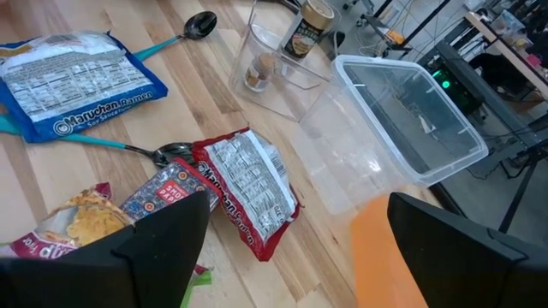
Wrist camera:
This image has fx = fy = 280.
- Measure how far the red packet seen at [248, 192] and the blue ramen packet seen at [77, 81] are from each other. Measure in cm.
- I'd say 21.2 cm.
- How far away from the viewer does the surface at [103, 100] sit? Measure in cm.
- Close to 29.9 cm.
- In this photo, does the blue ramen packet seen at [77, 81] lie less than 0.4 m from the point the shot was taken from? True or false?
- True
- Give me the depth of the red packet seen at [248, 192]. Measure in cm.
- 29.5 cm, roughly.
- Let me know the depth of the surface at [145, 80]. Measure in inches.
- Roughly 13.3 in from the viewpoint.
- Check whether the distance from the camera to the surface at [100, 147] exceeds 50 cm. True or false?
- False
